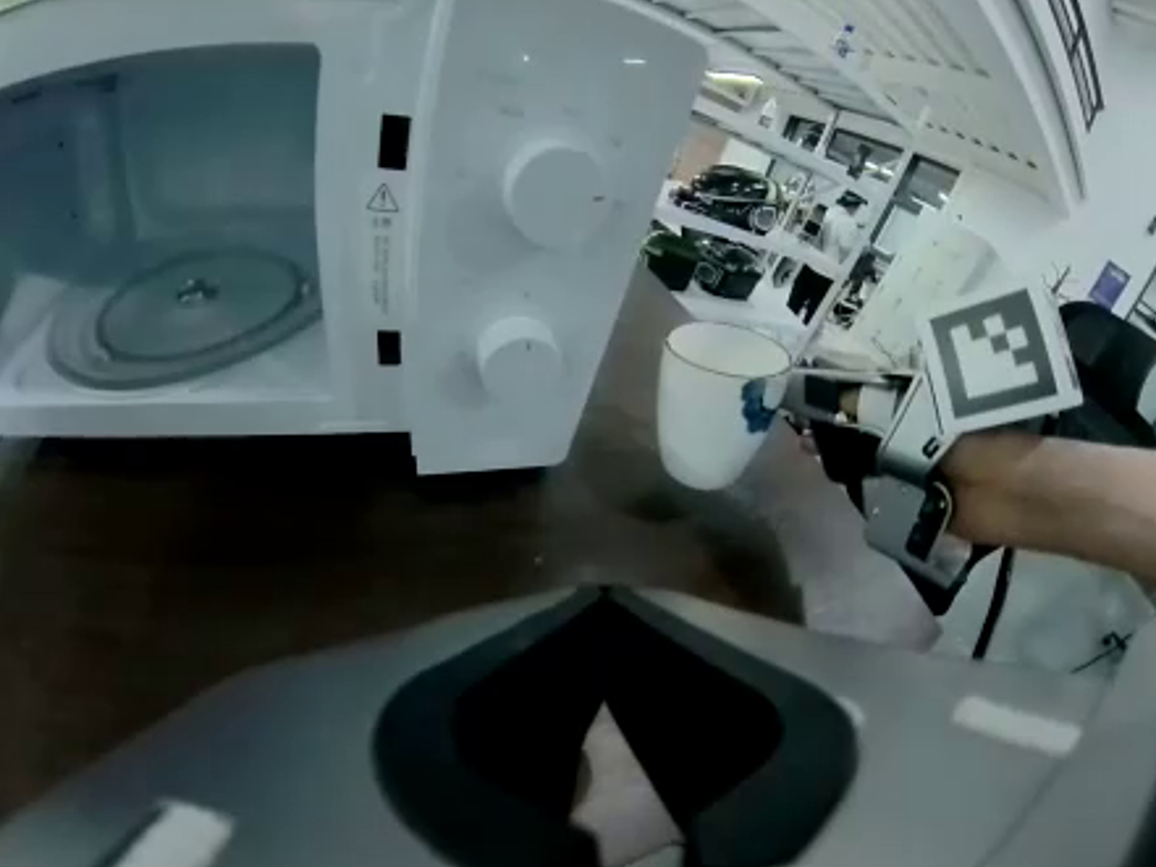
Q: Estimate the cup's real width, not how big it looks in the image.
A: Around 0.078 meters
